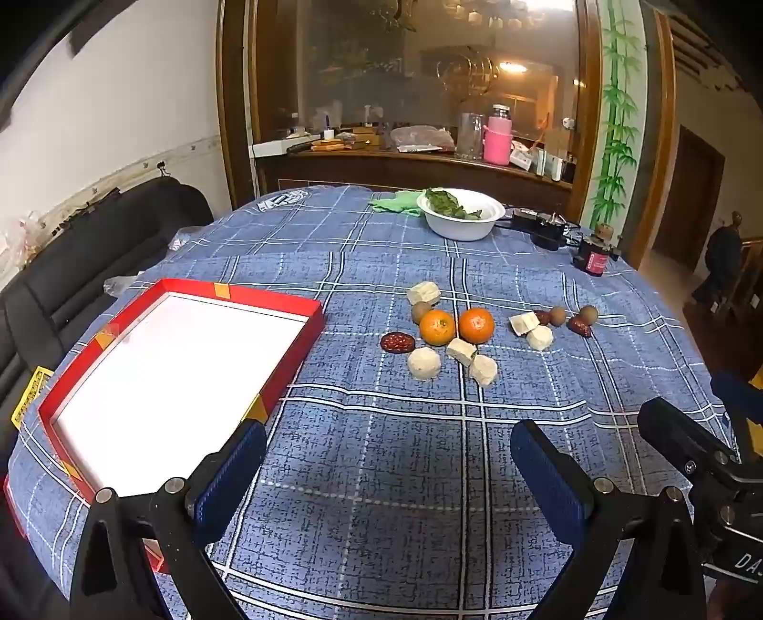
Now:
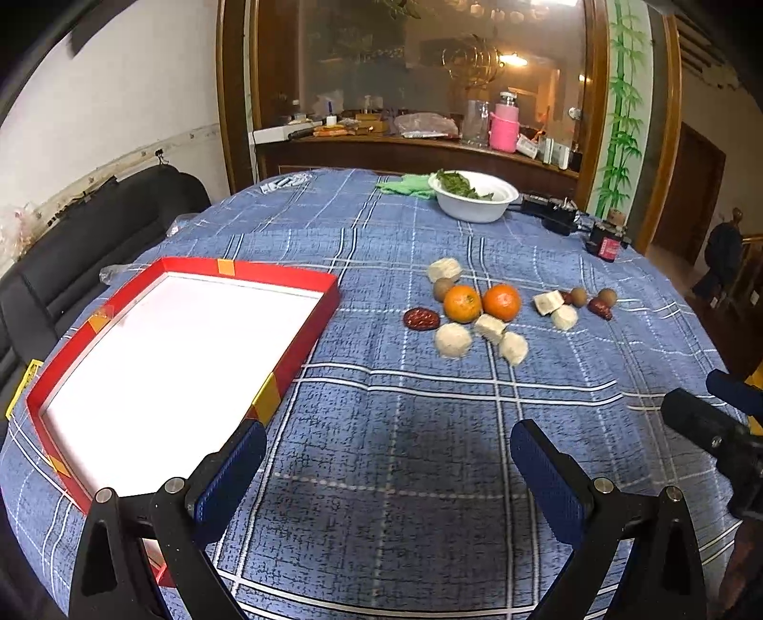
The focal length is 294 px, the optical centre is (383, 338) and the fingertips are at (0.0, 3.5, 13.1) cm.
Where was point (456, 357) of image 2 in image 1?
[427, 379]
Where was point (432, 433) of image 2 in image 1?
[399, 449]
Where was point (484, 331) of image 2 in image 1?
[456, 354]
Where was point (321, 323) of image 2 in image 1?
[305, 346]
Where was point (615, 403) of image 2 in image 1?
[583, 422]
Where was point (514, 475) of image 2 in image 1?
[473, 490]
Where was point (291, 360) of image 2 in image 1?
[277, 381]
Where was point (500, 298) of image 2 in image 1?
[473, 322]
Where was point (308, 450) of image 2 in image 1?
[289, 461]
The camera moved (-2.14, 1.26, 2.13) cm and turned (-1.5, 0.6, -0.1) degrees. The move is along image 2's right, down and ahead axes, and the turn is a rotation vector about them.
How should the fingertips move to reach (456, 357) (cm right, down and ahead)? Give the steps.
Same point in image 1: (427, 379)
Lens distortion: small
With the camera's turn undone = (427, 379) rotated by (1.5, -0.6, 0.1) degrees = (424, 371)
Shift in x = 424 − 456 = -32 px
Pixels from centre = 424 − 383 = 41 px
Depth = (focal length × move right − pixels from centre × move ahead) ÷ shift = (294 × (-2.14) − 41 × 2.13) ÷ (-32) = (-629.16 − 87.33) ÷ (-32) = -716.49 ÷ (-32) = 22.4 cm
Right of the camera = (x − centre x) × depth ÷ focal length = (456 − 383) × 22.4 ÷ 294 = 5.6 cm
Down from the camera = (y − centre y) × depth ÷ focal length = (357 − 338) × 22.4 ÷ 294 = 1.4 cm
From the fingertips = (right, down, depth) − fingertips = (5.6, 1.4, 22.4) − (0.0, 3.5, 13.1) = (5.6, -2.1, 9.3) cm
Would closing now pinch that exact spot? no
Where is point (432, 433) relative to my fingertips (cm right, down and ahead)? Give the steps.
Same point in image 1: (399, 449)
Lens distortion: small
With the camera's turn undone = (399, 449) rotated by (1.5, -0.6, 0.1) degrees = (396, 440)
Shift in x = 396 − 432 = -36 px
Pixels from centre = 396 − 383 = 13 px
Depth = (focal length × move right − pixels from centre × move ahead) ÷ shift = (294 × (-2.14) − 13 × 2.13) ÷ (-36) = (-629.16 − 27.69) ÷ (-36) = -656.85 ÷ (-36) = 18.2 cm
Right of the camera ≈ 3.2 cm
Down from the camera ≈ 6.1 cm
From the fingertips = (right, down, depth) − fingertips = (3.2, 6.1, 18.2) − (0.0, 3.5, 13.1) = (3.2, 2.6, 5.1) cm
Would closing now pinch that exact spot? no
